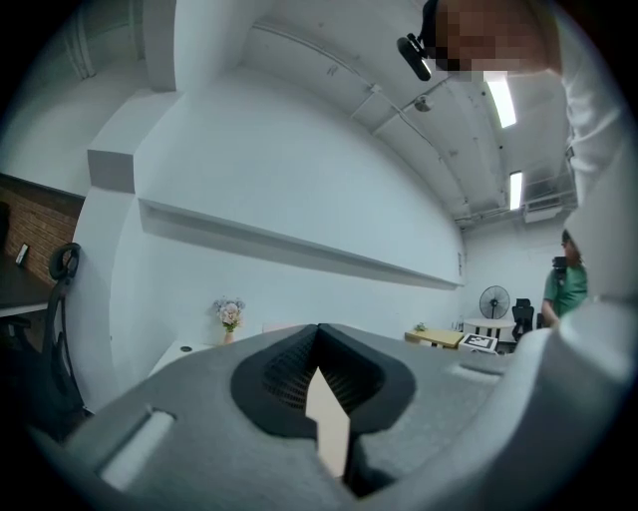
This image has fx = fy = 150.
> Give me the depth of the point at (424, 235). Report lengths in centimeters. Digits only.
181.1
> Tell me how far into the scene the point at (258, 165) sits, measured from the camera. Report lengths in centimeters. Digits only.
83.6
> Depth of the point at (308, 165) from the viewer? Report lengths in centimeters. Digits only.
102.2
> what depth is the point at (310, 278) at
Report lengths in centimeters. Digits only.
108.2
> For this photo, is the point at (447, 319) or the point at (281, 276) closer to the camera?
point at (281, 276)
